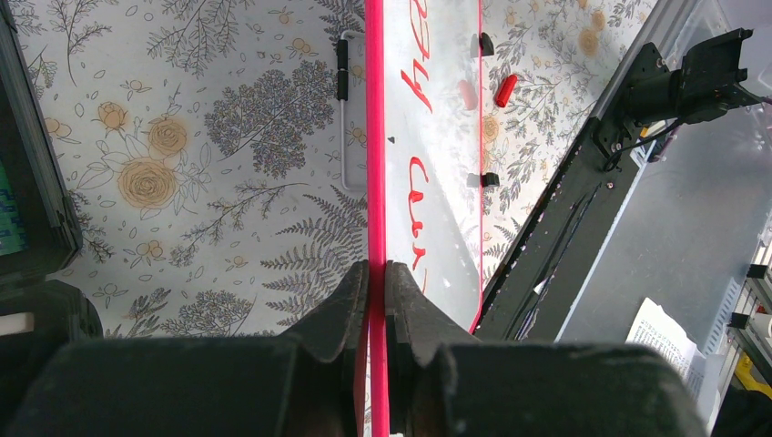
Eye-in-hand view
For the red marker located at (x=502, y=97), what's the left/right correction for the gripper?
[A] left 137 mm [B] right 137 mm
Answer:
[B] right 137 mm
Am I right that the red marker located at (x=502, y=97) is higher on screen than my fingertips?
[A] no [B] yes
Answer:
[B] yes
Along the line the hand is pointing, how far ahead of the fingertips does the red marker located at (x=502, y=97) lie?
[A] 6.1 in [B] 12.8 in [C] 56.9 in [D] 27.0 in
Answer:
[B] 12.8 in
